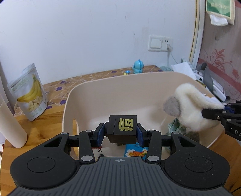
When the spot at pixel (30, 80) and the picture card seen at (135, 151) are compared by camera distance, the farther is the spot at pixel (30, 80).
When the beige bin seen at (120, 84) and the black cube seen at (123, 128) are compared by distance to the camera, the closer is the black cube.
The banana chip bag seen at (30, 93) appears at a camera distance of 26.5cm.
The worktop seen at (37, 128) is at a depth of 26.4cm.
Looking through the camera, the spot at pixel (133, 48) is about 52.5cm away.
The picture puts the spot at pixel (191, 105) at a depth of 15.4cm.
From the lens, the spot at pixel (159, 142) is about 7.9cm away.
